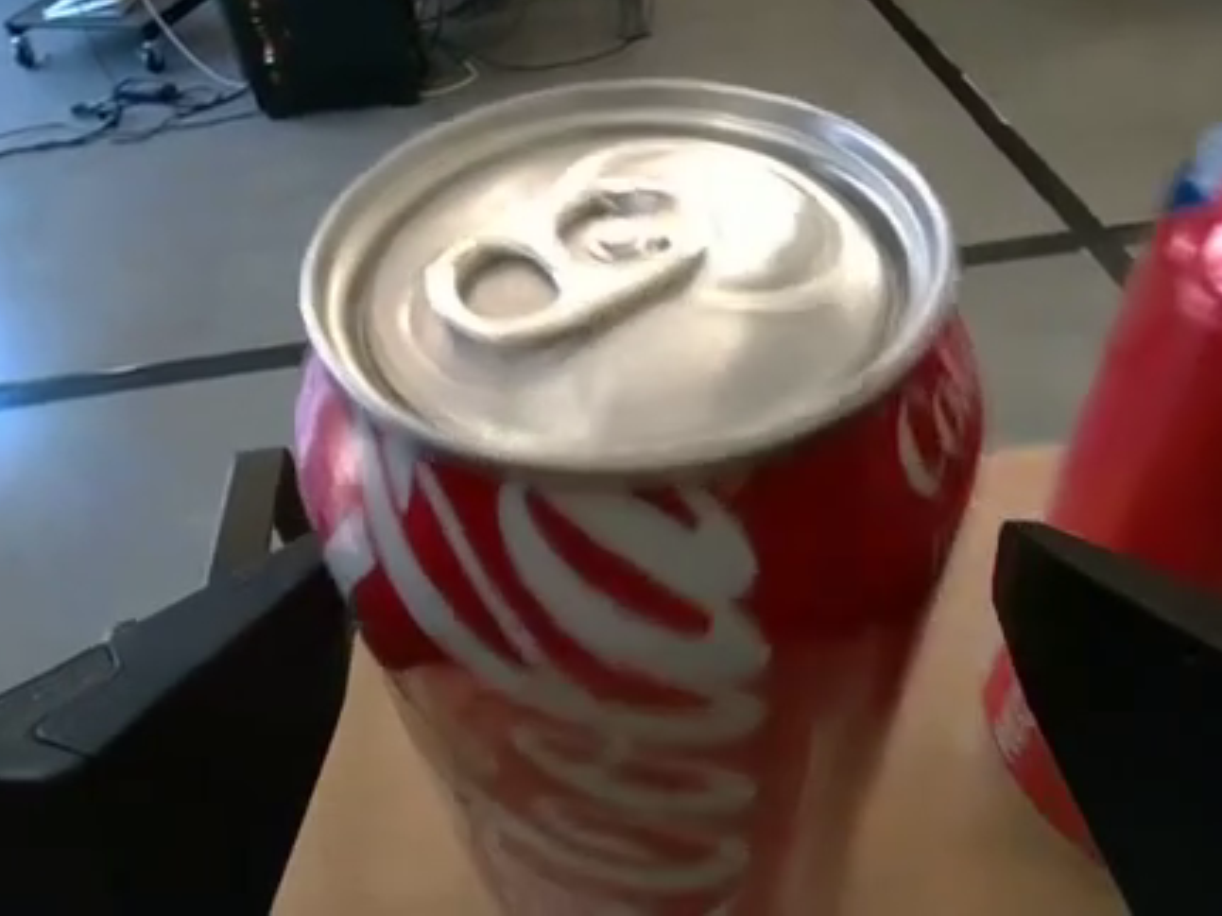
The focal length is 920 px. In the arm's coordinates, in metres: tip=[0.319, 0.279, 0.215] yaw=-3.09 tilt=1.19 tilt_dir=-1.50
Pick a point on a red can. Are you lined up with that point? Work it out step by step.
Red can: pixel (633, 463)
Spot straight below the gripper: (681, 573)
Error right in the image ≈ -0.005 m
Error up in the image ≈ -0.020 m, after correcting for the viewing angle (in raw pixels, the point is above the landing spot)
Image right, in the arm's axes = (cos(yaw), sin(yaw)) = (cos(-3.09), sin(-3.09)) = (-0.999, -0.052)
Image up, in the arm's axes = (-sin(yaw), cos(yaw)) = (0.052, -0.999)
Move = error right × image right + error up × image up = -0.005 × (-0.999, -0.052) + (-0.020) × (0.052, -0.999) = (0.004, 0.020) m
New position = tip + move = (0.319, 0.279) + (0.004, 0.020) = (0.323, 0.299) m
Length of the move = √(0.004² + 0.020²) = 0.02040 m
Lined up (within 0.02 m)? 0.02040 ≥ 0.02, so no
